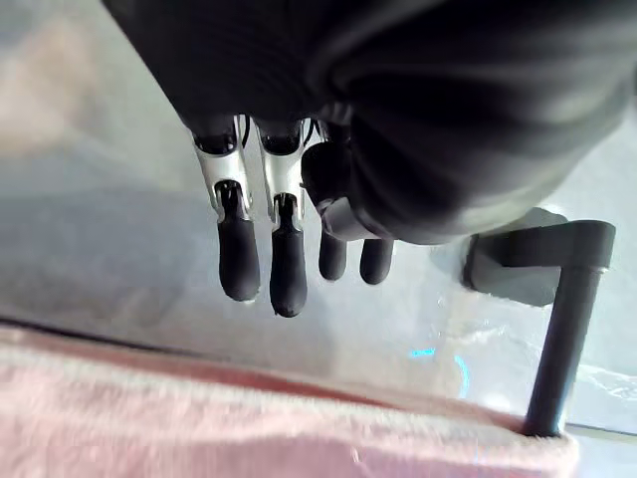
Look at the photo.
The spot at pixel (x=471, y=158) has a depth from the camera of 4.8 centimeters.
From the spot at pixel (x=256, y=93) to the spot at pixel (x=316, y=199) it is 3.2 centimeters.
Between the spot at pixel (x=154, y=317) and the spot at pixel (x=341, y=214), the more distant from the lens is the spot at pixel (x=154, y=317).
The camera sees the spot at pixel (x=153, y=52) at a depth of 6.5 centimeters.
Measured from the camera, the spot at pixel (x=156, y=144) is 12.8 centimeters away.
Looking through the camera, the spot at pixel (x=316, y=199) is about 9.1 centimeters away.
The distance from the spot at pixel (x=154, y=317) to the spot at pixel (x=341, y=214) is 10.0 centimeters.
